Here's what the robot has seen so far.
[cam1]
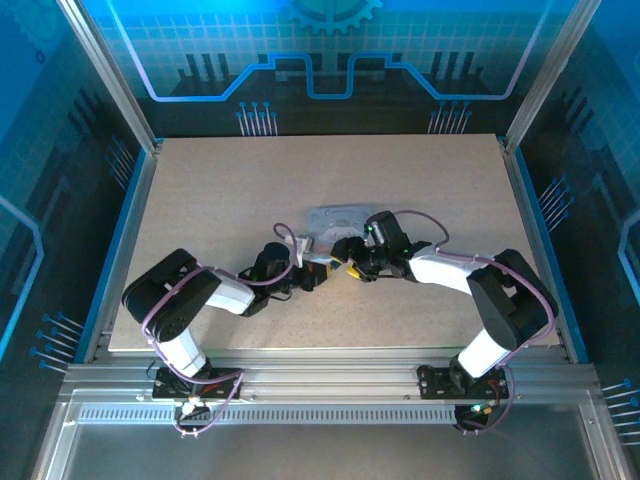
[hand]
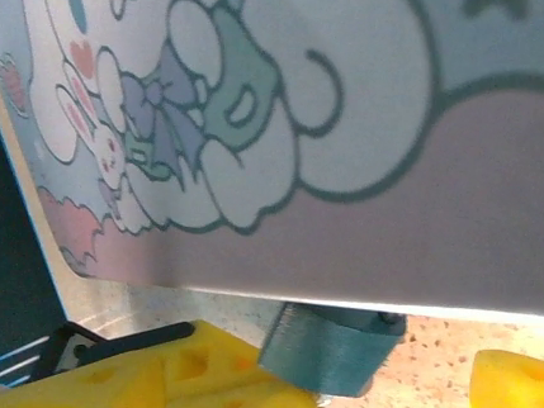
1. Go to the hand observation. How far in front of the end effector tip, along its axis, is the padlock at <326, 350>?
0.9 centimetres.
